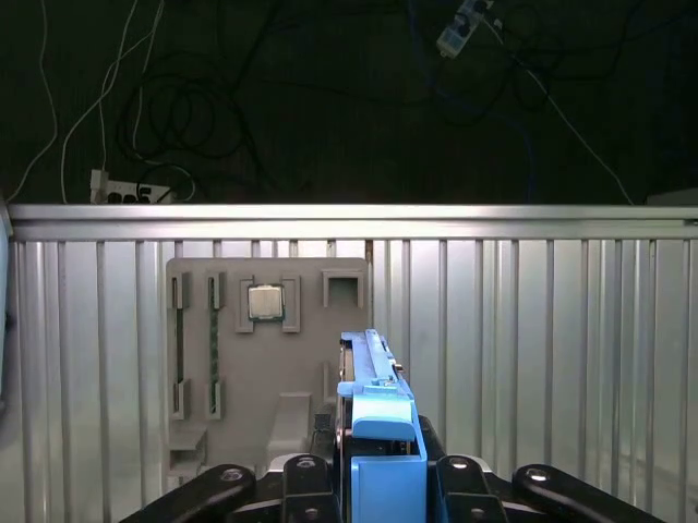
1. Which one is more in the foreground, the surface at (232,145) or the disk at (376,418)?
the disk at (376,418)
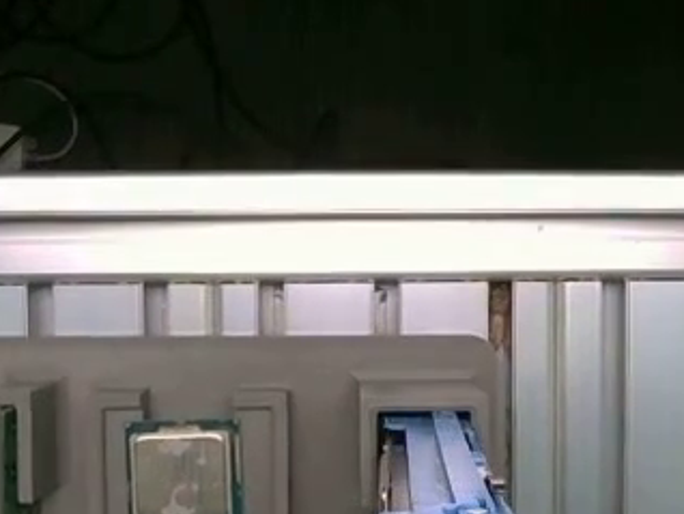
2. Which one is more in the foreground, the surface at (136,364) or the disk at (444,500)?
the disk at (444,500)
